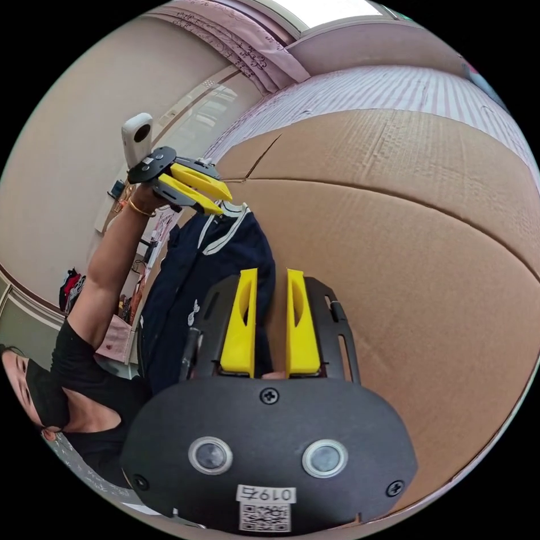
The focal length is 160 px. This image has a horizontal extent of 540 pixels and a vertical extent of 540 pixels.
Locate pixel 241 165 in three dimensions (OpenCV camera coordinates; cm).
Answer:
(-15.7, -57.7, 78.4)

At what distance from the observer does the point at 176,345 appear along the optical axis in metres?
0.51

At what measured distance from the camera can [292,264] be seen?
328 mm

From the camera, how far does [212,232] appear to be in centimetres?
60.1

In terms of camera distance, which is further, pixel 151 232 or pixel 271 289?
pixel 151 232

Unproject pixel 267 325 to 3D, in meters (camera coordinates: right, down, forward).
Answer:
(-0.005, 0.109, 0.306)

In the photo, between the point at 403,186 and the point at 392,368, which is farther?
the point at 403,186

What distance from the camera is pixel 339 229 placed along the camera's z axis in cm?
28.9

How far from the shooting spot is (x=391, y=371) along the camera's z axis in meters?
0.15

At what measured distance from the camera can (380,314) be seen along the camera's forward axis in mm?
194

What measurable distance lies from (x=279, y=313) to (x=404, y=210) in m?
0.30

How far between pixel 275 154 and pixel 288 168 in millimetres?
183

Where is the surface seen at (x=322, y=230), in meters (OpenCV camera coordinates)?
(0.106, -0.080, 0.314)

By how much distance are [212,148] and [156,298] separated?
222.5 centimetres

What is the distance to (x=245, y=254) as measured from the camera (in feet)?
1.36

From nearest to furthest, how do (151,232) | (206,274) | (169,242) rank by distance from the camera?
1. (206,274)
2. (169,242)
3. (151,232)

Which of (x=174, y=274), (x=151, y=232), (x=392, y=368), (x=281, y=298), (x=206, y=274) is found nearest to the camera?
(x=392, y=368)

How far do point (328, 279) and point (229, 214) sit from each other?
446 millimetres

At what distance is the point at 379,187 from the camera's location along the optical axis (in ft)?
0.85

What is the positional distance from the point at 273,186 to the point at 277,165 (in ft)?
0.42

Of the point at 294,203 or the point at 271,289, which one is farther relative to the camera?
the point at 294,203

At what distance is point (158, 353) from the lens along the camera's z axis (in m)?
0.62

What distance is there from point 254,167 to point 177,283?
25.13 inches
